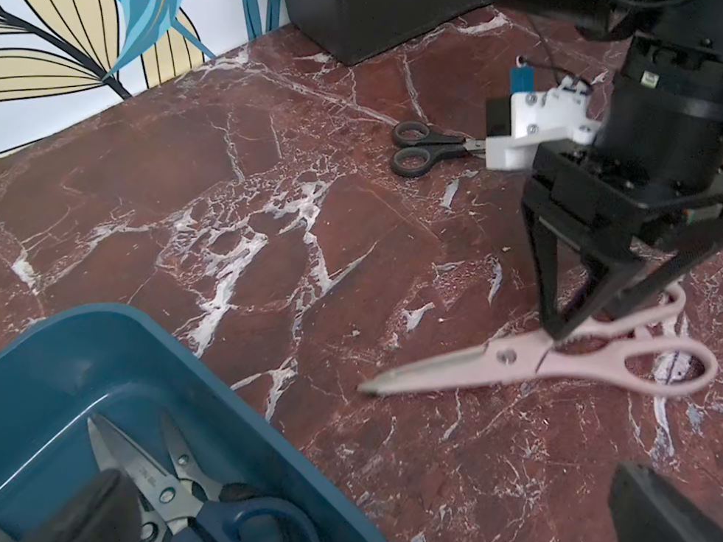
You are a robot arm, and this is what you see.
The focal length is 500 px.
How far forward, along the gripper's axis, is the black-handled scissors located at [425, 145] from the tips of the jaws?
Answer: 13.7in
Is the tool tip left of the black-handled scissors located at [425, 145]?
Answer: yes
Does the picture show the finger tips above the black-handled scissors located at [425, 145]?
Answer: no
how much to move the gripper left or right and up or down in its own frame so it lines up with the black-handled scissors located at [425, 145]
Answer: right: 1.8in, down: 2.5in
